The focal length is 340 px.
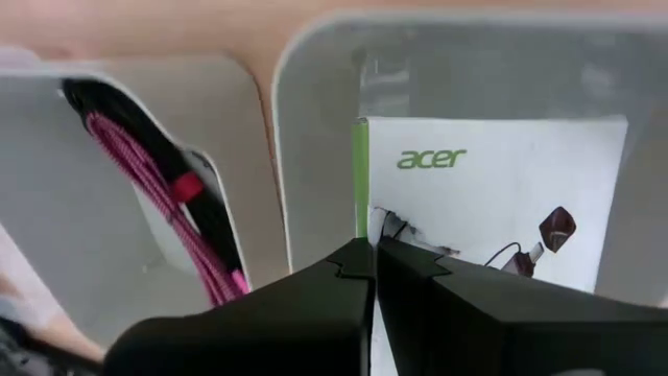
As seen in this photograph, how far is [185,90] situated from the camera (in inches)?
5.47

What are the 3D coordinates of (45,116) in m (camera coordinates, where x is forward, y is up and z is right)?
(0.196, 0.044, -0.171)

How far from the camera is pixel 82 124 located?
0.215 metres

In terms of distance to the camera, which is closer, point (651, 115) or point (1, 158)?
point (651, 115)

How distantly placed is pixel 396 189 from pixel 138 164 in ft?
0.549

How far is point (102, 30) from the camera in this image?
0.197 metres

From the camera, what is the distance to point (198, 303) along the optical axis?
255mm

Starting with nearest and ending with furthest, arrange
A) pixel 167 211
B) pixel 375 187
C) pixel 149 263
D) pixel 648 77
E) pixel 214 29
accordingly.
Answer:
pixel 375 187
pixel 648 77
pixel 214 29
pixel 167 211
pixel 149 263

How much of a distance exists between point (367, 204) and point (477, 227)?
38 millimetres

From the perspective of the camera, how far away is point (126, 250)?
0.258 m

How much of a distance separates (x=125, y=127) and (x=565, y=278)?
232 millimetres

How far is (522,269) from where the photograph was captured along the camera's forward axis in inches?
4.69

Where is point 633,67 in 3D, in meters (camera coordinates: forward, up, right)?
(0.131, 0.049, 0.116)

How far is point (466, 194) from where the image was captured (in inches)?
4.38

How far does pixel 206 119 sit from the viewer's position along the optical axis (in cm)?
14.7

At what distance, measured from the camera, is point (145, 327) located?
3.9 cm

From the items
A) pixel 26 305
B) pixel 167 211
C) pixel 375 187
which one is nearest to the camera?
pixel 375 187

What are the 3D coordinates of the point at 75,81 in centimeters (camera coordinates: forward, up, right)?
(18.8, 6.2, -14.6)

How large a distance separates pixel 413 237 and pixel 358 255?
35 mm

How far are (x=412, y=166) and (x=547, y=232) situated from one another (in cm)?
5.6

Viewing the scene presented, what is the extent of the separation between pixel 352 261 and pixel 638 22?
0.142 meters

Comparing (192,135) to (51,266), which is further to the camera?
(51,266)

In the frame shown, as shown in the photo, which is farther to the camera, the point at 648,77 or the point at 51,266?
the point at 51,266
